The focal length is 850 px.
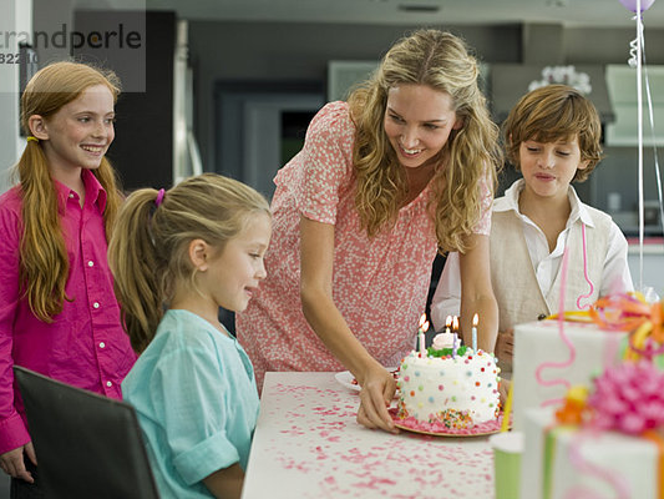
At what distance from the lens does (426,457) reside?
114 cm

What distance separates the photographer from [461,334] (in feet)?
6.42

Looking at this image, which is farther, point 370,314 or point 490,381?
point 370,314

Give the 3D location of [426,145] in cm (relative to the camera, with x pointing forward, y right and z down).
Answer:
(150, 17, -18)

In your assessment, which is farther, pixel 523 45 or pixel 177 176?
pixel 523 45

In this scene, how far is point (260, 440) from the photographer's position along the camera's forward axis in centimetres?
121

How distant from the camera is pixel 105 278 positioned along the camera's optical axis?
1.86 metres

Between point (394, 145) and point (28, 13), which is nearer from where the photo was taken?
point (394, 145)

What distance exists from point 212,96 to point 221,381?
21.4ft

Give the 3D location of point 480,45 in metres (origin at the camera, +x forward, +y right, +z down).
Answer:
(7.44, 1.30, -1.79)

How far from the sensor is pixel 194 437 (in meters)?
1.18

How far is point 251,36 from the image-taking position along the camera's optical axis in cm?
739

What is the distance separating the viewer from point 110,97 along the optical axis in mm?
1959

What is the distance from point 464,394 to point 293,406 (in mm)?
327

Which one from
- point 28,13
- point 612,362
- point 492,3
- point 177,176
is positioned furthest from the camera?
point 492,3

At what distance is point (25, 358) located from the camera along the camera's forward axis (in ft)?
5.95

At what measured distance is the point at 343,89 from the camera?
280 inches

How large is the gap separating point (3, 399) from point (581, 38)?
672 centimetres

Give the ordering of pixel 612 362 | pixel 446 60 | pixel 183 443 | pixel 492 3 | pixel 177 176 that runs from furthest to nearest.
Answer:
pixel 492 3 → pixel 177 176 → pixel 446 60 → pixel 183 443 → pixel 612 362

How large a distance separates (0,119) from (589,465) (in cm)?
329

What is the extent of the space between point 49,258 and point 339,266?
0.60 meters

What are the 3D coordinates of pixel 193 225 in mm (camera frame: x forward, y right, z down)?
(1375, -224, -39)

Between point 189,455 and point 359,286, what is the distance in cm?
68
